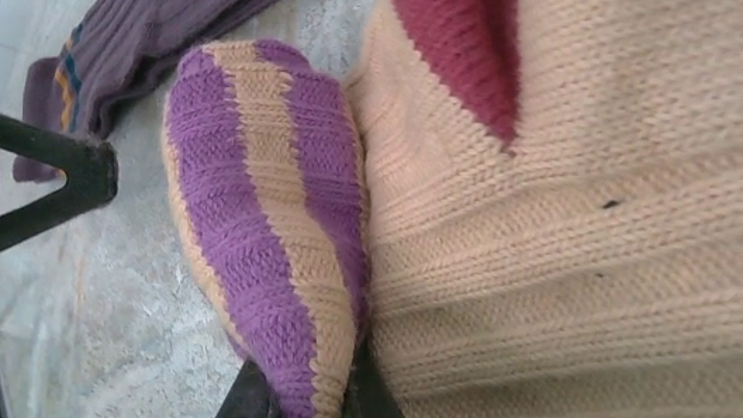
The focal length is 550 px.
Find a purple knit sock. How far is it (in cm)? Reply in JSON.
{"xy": [262, 151], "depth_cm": 9.6}
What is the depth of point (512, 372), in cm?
7.9
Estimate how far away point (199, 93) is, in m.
0.099
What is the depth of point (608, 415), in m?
0.071
